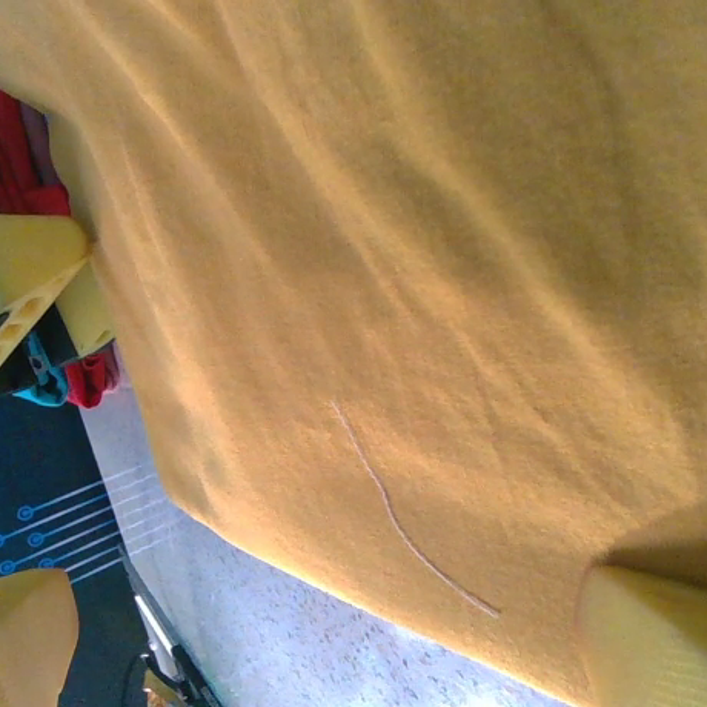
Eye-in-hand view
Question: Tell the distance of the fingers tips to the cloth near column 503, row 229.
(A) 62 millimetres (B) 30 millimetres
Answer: A

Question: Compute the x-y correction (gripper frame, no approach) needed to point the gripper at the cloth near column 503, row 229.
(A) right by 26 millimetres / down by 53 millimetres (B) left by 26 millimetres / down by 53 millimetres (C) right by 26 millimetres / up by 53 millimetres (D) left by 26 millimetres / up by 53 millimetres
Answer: C

